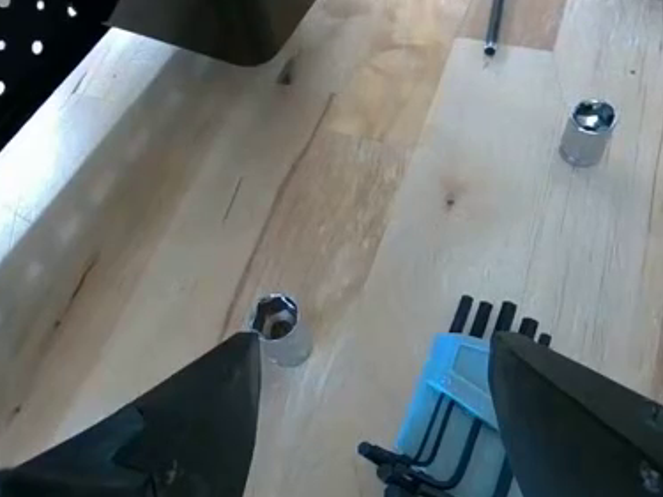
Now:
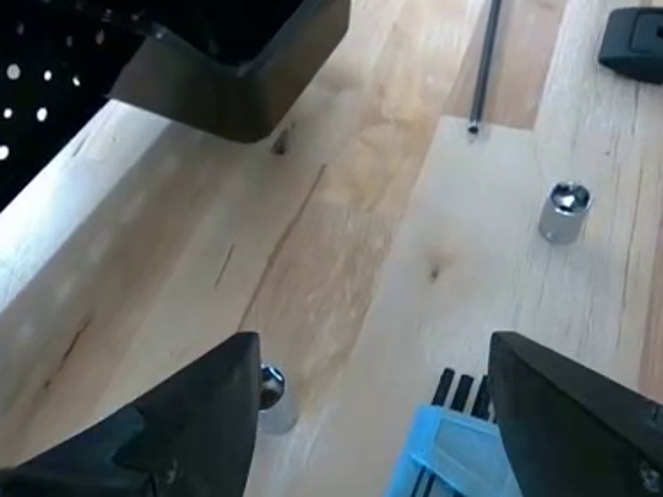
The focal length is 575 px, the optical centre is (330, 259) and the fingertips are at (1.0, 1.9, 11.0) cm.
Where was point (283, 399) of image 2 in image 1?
[295, 331]
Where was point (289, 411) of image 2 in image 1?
[302, 343]
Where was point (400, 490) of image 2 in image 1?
[418, 417]
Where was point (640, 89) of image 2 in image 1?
out of view
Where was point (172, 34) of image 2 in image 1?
out of view
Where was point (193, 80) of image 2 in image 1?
out of view
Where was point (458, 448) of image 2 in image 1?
[479, 374]
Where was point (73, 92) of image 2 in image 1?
[69, 24]
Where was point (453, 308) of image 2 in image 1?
[470, 236]
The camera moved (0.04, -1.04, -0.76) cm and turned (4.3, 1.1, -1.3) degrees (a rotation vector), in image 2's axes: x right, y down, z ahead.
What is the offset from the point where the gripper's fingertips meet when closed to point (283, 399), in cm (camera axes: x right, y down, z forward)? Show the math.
In image 1: (295, 331)
Lens distortion: small
Corrected for the turn = (295, 331) rotated by (-4.3, -1.1, 1.3) degrees = (281, 375)
Parallax in y = 375 - 399 = -24 px
Pixels from centre = 375 - 259 = 116 px
Depth = (focal length * move down - pixels from centre * move ahead) / parallax = (575 * (-1.04) - 116 * (-0.76)) / (-24) = (-598 - (-88.16)) / (-24) = -509.84 / (-24) = 21.2 cm
Right of the camera = (x - centre x) * depth / focal length = (283 - 330) * 21.2 / 575 = -1.7 cm
Down from the camera = (y - centre y) * depth / focal length = (399 - 259) * 21.2 / 575 = 5.2 cm
Offset = (right, down, depth) - fingertips = (-1.7, 5.2, 21.2) - (1.0, 1.9, 11.0) = (-2.7, 3.3, 10.2) cm
Between the fingers? no
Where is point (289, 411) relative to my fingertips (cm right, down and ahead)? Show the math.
In image 1: (302, 343)
Lens distortion: small
Corrected for the turn = (302, 343) rotated by (-4.3, -1.1, 1.3) degrees = (288, 387)
Parallax in y = 387 - 411 = -24 px
Pixels from centre = 387 - 259 = 128 px
Depth = (focal length * move down - pixels from centre * move ahead) / parallax = (575 * (-1.04) - 128 * (-0.76)) / (-24) = (-598 - (-97.28)) / (-24) = -500.72 / (-24) = 20.9 cm
Right of the camera = (x - centre x) * depth / focal length = (289 - 330) * 20.9 / 575 = -1.5 cm
Down from the camera = (y - centre y) * depth / focal length = (411 - 259) * 20.9 / 575 = 5.5 cm
Offset = (right, down, depth) - fingertips = (-1.5, 5.5, 20.9) - (1.0, 1.9, 11.0) = (-2.5, 3.6, 9.9) cm
Between the fingers? no
